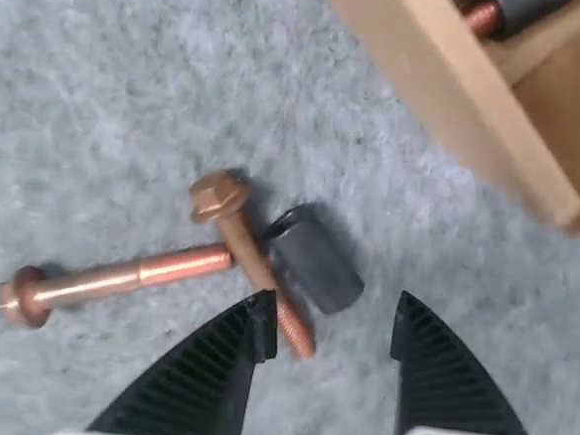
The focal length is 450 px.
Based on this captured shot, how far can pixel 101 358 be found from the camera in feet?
0.563

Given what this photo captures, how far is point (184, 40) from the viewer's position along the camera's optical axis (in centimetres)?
13.3

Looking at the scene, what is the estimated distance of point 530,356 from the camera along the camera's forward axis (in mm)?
178

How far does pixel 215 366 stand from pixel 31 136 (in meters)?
0.095

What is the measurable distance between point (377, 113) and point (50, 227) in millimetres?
113

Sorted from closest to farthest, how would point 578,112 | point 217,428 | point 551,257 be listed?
point 217,428 < point 578,112 < point 551,257

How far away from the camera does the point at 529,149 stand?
0.076 meters

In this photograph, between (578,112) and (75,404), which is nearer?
(578,112)

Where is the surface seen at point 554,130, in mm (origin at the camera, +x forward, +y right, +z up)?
(110, 66, 22)

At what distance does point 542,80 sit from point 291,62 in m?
0.074

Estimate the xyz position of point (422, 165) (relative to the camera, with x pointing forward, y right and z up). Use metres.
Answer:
(0.148, 0.044, 0.017)

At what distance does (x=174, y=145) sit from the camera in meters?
0.143

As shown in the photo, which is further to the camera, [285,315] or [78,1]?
[285,315]

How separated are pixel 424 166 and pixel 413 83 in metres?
0.044

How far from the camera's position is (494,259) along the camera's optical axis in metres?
0.162

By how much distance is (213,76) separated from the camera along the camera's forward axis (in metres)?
0.136

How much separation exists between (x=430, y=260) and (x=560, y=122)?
0.066 m

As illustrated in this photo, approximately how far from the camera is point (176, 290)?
16.2cm

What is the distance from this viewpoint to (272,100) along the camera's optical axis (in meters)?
0.139

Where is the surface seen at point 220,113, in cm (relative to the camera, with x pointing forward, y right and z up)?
(14.0, -2.1, 3.2)

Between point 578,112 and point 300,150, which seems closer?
point 578,112

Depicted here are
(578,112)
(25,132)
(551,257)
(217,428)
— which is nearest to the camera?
(217,428)

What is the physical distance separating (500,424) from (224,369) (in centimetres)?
5.6
